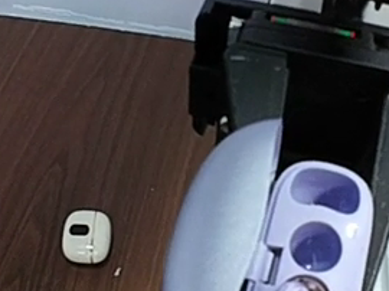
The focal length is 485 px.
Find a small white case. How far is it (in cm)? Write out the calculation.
Position in the image: (88, 237)
Opposite edges: (62, 237), (111, 237)
Size in pixels = 111 - 62 = 49 px
Actual size: about 4.6 cm
Distance = focal length * actual size / size in pixels = 485 * 4.6 / 49 = 45.5 cm
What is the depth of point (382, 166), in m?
0.131
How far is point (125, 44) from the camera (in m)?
0.675
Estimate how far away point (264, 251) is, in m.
0.112
